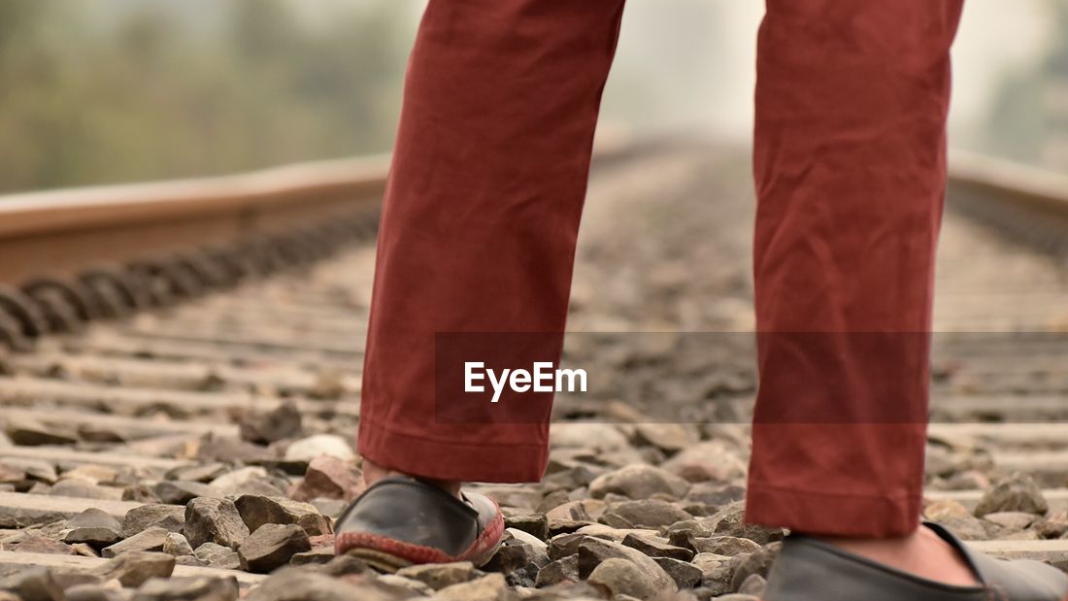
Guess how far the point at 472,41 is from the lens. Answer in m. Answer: approx. 1.88m
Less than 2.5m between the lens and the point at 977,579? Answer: yep
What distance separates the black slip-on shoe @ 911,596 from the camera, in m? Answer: approx. 1.80m
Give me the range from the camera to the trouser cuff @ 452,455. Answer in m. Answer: approx. 1.91m
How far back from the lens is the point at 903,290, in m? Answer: approx. 1.78m
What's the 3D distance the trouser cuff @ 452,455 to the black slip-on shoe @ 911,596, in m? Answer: approx. 0.41m
